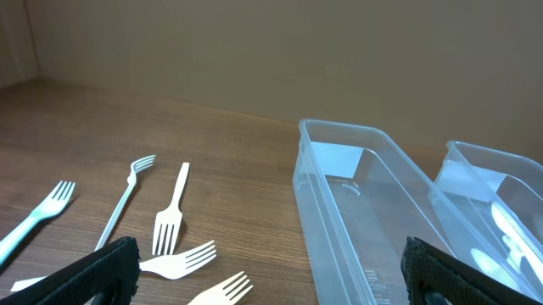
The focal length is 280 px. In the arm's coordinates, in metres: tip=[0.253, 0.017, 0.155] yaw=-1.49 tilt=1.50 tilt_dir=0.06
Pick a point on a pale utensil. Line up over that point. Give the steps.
Pale utensil: pixel (168, 217)
Spot straight below the gripper: below the picture
Gap right in the picture ≈ -0.091 m
Gap up in the picture ≈ 0.171 m
Picture right, in the arm's axes = (cos(yaw), sin(yaw)) = (cos(-1.49), sin(-1.49)) = (0.081, -0.997)
Picture up, in the arm's axes = (-sin(yaw), cos(yaw)) = (0.997, 0.081)
Move = gap right × picture right + gap up × picture up = -0.091 × (0.081, -0.997) + 0.171 × (0.997, 0.081) = (0.163, 0.105) m
Target = tip + move = (0.253, 0.017) + (0.163, 0.105) = (0.416, 0.122) m
Length of the move = √(0.163² + 0.105²) = 0.194 m
Lined up before moving (within 0.02 m)? 0.194 ≥ 0.02, so no
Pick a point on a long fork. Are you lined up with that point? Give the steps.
Long fork: pixel (55, 202)
Spot straight below the gripper: below the picture
Gap right in the picture ≈ -0.219 m
Gap up in the picture ≈ 0.175 m
Picture right, in the arm's axes = (cos(yaw), sin(yaw)) = (cos(-1.49), sin(-1.49)) = (0.081, -0.997)
Picture up, in the arm's axes = (-sin(yaw), cos(yaw)) = (0.997, 0.081)
Move = gap right × picture right + gap up × picture up = -0.219 × (0.081, -0.997) + 0.175 × (0.997, 0.081) = (0.157, 0.233) m
Target = tip + move = (0.253, 0.017) + (0.157, 0.233) = (0.410, 0.250) m
Length of the move = √(0.157² + 0.233²) = 0.281 m
Lined up (within 0.02 m)? 0.281 ≥ 0.02, so no
